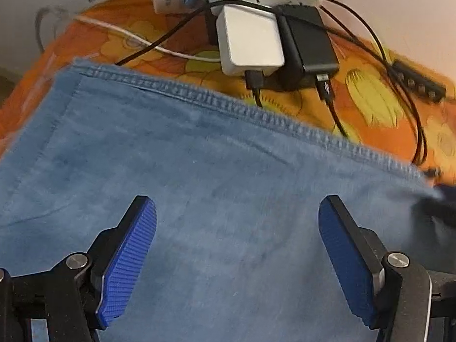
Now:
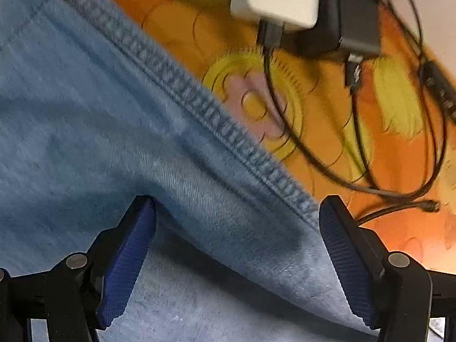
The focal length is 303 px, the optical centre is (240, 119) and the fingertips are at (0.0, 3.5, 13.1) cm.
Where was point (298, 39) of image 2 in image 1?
[279, 79]
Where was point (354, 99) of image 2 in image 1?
[332, 108]
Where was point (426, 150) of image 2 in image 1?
[413, 132]
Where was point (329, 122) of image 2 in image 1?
[319, 131]
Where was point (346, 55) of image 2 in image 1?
[315, 77]
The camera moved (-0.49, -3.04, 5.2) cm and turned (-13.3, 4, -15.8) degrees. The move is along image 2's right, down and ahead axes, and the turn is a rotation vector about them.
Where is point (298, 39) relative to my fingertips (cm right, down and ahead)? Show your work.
Match in image 1: (279, 79)
Lens distortion: small
Without the rotation = (279, 79) rotated by (13.3, -4, 15.8) degrees = (279, 15)
Parallax in y = 15 − 39 = -24 px
Pixels from centre = 15 − 119 = -104 px
Depth = (focal length × move down − pixels from centre × move ahead) ÷ parallax = (303 × (-3.04) − (-104) × 5.2) ÷ (-24) = (-921.12 − (-540.8)) ÷ (-24) = -380.32 ÷ (-24) = 15.8 cm
Right of the camera = (x − centre x) × depth ÷ focal length = (298 − 240) × 15.8 ÷ 303 = 3.0 cm
Down from the camera = (y − centre y) × depth ÷ focal length = (39 − 119) × 15.8 ÷ 303 = -4.2 cm
Offset = (right, down, depth) − fingertips = (3.0, -4.2, 15.8) − (0.0, 3.5, 13.1) = (3.0, -7.7, 2.7) cm
Between the fingers? no
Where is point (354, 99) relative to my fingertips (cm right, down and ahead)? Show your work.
Match in image 1: (332, 108)
Lens distortion: small
Without the rotation = (332, 108) rotated by (13.3, -4, 15.8) degrees = (321, 61)
Parallax in y = 61 − 99 = -38 px
Pixels from centre = 61 − 119 = -58 px
Depth = (focal length × move down − pixels from centre × move ahead) ÷ parallax = (303 × (-3.04) − (-58) × 5.2) ÷ (-38) = (-921.12 − (-301.6)) ÷ (-38) = -619.52 ÷ (-38) = 16.3 cm
Right of the camera ≈ 6.5 cm
Down from the camera ≈ -1.2 cm
Offset = (right, down, depth) − fingertips = (6.5, -1.2, 16.3) − (0.0, 3.5, 13.1) = (6.5, -4.7, 3.2) cm
Between the fingers? no
